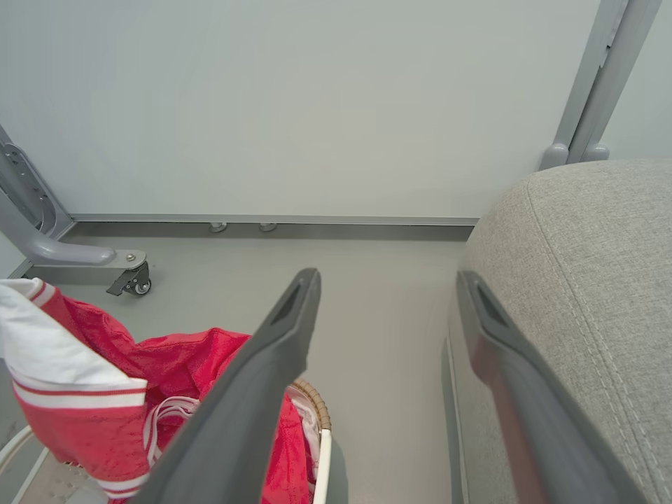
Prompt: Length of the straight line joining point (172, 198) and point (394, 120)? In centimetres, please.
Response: approximately 45.6 cm

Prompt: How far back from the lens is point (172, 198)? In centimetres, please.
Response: approximately 70.8 cm

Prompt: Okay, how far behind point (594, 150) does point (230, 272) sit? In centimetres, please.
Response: approximately 19.5 cm

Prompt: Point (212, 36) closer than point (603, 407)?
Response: no

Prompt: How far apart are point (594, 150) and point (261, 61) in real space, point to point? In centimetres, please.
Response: approximately 54.8 cm

